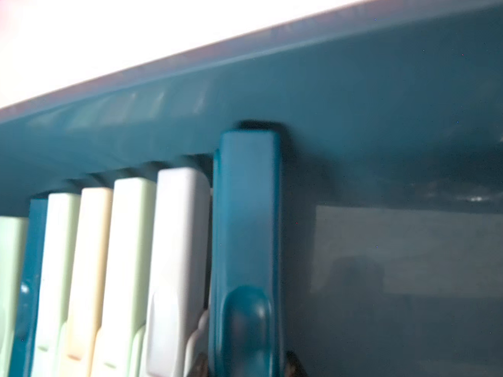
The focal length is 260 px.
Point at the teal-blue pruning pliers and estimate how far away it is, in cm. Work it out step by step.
Location: (247, 230)
Edges: (210, 291), (280, 289)
Size in the image = √((280 - 210)² + (291 - 289)²) = 70 px
Actual size ≈ 2.2 cm
Depth = focal length · actual size / size in the image = 260 · 2.2 / 70 = 8.2 cm
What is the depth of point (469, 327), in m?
0.096
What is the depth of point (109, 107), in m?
0.089
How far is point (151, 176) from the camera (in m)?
0.137
